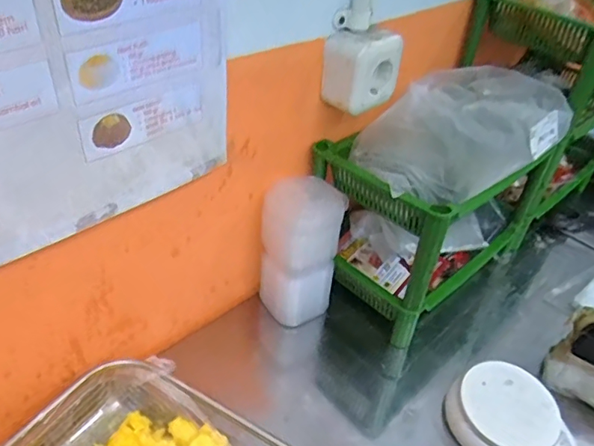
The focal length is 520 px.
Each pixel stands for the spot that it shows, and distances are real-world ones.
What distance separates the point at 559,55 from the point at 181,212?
0.624 metres

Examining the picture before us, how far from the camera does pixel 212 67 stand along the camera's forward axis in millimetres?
468

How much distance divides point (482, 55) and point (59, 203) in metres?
0.819

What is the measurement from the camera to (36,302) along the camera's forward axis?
0.465 metres

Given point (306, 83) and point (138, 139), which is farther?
point (306, 83)

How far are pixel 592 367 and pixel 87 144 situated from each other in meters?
0.567

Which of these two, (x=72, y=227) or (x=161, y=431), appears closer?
(x=72, y=227)

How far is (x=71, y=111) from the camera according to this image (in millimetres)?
391

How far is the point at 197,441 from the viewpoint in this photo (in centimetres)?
47.8

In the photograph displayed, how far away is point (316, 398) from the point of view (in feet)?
2.864

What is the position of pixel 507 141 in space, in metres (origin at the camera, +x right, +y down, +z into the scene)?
(0.233, -0.091, 0.573)

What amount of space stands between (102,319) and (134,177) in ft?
0.544

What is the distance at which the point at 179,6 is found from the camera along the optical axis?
41.2 centimetres

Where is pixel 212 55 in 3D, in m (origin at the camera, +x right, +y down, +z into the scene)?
(-0.075, -0.149, 0.459)

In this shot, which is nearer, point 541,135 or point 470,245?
point 541,135

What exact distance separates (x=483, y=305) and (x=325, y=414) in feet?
1.085

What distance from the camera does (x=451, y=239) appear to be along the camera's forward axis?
2.426 feet

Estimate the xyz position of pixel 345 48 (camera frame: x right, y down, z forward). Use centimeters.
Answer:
(5.1, -18.4, 54.6)

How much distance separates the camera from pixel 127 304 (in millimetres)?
548

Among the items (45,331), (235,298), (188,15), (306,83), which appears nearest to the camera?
(188,15)

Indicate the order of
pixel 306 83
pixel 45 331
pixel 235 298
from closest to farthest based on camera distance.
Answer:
pixel 45 331 < pixel 306 83 < pixel 235 298

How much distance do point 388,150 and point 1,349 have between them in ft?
1.388

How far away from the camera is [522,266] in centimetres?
80.3
